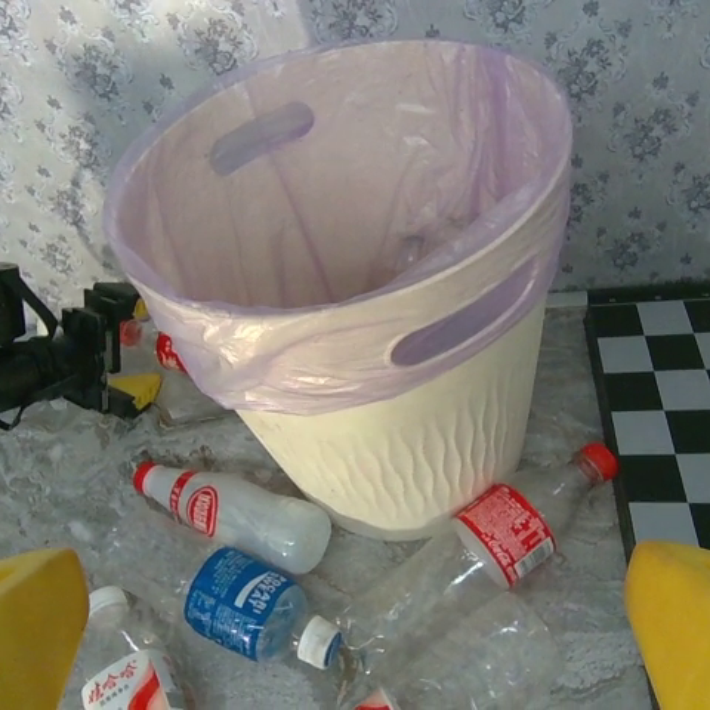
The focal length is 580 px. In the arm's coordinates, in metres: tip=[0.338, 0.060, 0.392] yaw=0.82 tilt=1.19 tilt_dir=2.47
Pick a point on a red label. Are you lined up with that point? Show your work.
Red label: at (502, 518)
Where the gripper would land if it went straight down: below the image
Gap right in the image ≈ 0.042 m
Gap up in the image ≈ 0.154 m
Image right, in the arm's axes = (cos(yaw), sin(yaw)) = (cos(0.82), sin(0.82)) = (0.682, 0.731)
Image up, in the arm's axes = (-sin(yaw), cos(yaw)) = (-0.731, 0.682)
Move = gap right · image right + gap up · image up = 0.042 · (0.682, 0.731) + 0.154 · (-0.731, 0.682) = (-0.084, 0.136) m
New position = tip + move = (0.338, 0.060) + (-0.084, 0.136) = (0.254, 0.196) m
Distance to move = √((-0.084)² + 0.136²) = 0.160 m
Lined up (within 0.02 m)? 0.160 ≥ 0.02, so no
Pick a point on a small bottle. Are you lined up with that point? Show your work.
Small bottle: at (278, 528)
Where the gripper would land if it went straight down: below the image
Gap right in the image ≈ -0.126 m
Gap up in the image ≈ 0.169 m
Image right, in the arm's axes = (cos(yaw), sin(yaw)) = (cos(0.82), sin(0.82)) = (0.682, 0.731)
Image up, in the arm's axes = (-sin(yaw), cos(yaw)) = (-0.731, 0.682)
Move = gap right · image right + gap up · image up = -0.126 · (0.682, 0.731) + 0.169 · (-0.731, 0.682) = (-0.209, 0.023) m
New position = tip + move = (0.338, 0.060) + (-0.209, 0.023) = (0.129, 0.083) m
Distance to move = √((-0.209)² + 0.023²) = 0.210 m
Lined up (within 0.02 m)? 0.210 ≥ 0.02, so no
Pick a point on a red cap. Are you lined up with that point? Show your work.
Red cap: at (593, 451)
Where the gripper would land if it went straight down: below the image
Gap right in the image ≈ 0.123 m
Gap up in the image ≈ 0.207 m
Image right, in the arm's axes = (cos(yaw), sin(yaw)) = (cos(0.82), sin(0.82)) = (0.682, 0.731)
Image up, in the arm's axes = (-sin(yaw), cos(yaw)) = (-0.731, 0.682)
Move = gap right · image right + gap up · image up = 0.123 · (0.682, 0.731) + 0.207 · (-0.731, 0.682) = (-0.067, 0.231) m
New position = tip + move = (0.338, 0.060) + (-0.067, 0.231) = (0.271, 0.291) m
Distance to move = √((-0.067)² + 0.231²) = 0.241 m
Lined up (within 0.02 m)? 0.241 ≥ 0.02, so no
